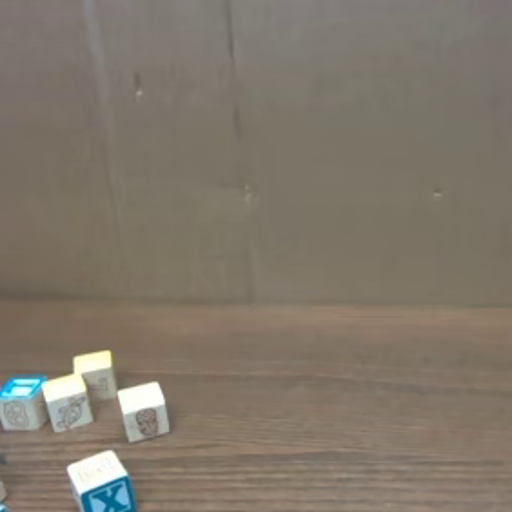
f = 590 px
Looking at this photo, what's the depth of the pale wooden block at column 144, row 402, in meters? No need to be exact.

I'd say 0.43 meters.

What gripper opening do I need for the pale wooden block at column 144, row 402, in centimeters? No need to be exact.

I'd estimate 3 centimeters.

